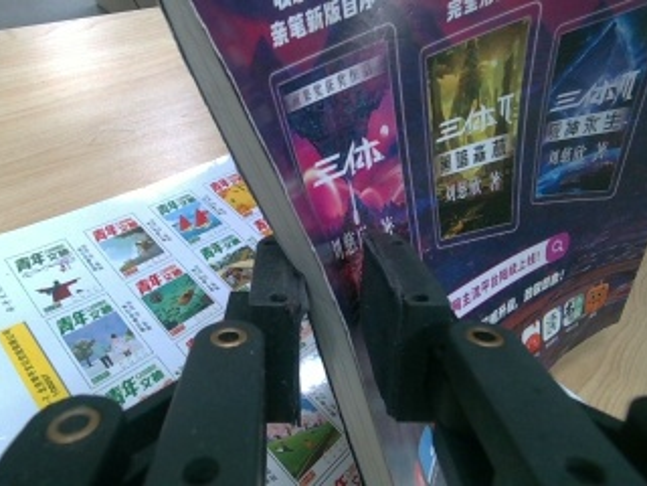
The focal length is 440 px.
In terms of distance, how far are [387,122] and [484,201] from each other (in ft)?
0.173

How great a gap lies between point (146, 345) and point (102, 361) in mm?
16

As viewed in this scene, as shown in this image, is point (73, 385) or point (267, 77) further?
point (73, 385)

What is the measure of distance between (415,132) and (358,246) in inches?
1.30

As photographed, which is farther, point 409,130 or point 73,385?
point 73,385

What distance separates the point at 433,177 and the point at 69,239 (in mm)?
153

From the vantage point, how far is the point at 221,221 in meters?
0.214

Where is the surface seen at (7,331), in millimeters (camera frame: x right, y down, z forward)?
(-112, 31, 145)

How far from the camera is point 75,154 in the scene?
252mm

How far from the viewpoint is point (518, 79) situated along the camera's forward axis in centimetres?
14.5

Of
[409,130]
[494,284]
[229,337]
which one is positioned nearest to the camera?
[229,337]

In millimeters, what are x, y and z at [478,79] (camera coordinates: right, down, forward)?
(41, -44, 121)

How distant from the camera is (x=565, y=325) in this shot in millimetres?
202

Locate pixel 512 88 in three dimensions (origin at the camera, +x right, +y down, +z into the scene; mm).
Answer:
(60, -49, 145)

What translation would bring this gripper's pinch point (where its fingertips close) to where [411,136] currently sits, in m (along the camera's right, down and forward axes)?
(0.024, -0.035, 0.004)

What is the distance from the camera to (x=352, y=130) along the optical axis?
0.400 ft

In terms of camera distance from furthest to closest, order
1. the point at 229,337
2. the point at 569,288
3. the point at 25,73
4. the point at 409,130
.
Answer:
the point at 25,73
the point at 569,288
the point at 409,130
the point at 229,337

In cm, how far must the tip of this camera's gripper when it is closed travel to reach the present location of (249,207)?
12.0

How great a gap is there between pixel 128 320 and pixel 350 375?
10.1cm

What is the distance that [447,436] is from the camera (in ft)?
0.243

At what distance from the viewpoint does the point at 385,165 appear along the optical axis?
0.130 meters

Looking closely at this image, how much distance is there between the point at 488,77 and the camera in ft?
0.412

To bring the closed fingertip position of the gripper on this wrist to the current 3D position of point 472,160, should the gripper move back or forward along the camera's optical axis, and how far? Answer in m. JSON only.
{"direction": "forward", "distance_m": 0.027}

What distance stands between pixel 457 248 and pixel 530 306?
5.9 centimetres

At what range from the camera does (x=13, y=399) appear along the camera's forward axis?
0.131 meters

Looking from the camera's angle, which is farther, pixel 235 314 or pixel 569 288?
pixel 569 288

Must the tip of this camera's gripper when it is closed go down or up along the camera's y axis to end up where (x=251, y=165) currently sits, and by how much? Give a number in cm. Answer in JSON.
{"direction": "up", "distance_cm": 2.4}
